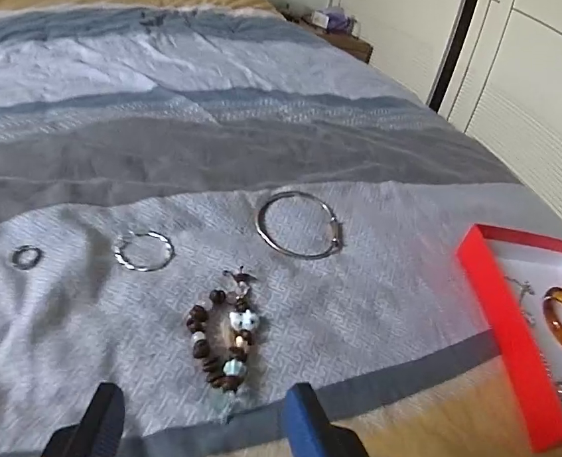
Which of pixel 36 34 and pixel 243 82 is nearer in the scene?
pixel 243 82

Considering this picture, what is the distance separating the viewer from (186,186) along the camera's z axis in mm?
335

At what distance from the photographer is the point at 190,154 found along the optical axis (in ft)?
1.229

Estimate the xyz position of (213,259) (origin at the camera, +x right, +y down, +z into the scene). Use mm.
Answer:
(-47, 21, 278)

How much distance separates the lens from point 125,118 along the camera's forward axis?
41.4 centimetres

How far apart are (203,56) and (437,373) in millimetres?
618

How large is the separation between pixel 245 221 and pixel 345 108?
1.180 feet

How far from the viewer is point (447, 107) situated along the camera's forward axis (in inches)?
56.56

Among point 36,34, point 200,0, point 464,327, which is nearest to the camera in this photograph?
point 464,327

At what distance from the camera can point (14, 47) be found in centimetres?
58.9

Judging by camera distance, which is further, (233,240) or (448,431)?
(233,240)

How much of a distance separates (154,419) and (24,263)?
14.0cm

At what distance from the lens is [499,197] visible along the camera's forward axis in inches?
19.47

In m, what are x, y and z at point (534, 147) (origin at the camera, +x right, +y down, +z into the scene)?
(0.833, -0.286, 1.126)

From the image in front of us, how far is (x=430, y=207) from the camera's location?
0.408 metres

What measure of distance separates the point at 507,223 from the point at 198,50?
0.582 meters

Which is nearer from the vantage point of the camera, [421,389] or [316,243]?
[421,389]

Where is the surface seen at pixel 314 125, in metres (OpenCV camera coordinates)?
(0.045, -0.128, 0.497)

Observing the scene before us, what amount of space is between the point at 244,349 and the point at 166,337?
0.046 metres

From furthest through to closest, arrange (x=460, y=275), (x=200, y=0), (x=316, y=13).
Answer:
(x=316, y=13)
(x=200, y=0)
(x=460, y=275)

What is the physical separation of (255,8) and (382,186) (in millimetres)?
1042

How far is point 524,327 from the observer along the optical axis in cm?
26.9

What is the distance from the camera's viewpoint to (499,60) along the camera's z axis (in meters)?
1.184
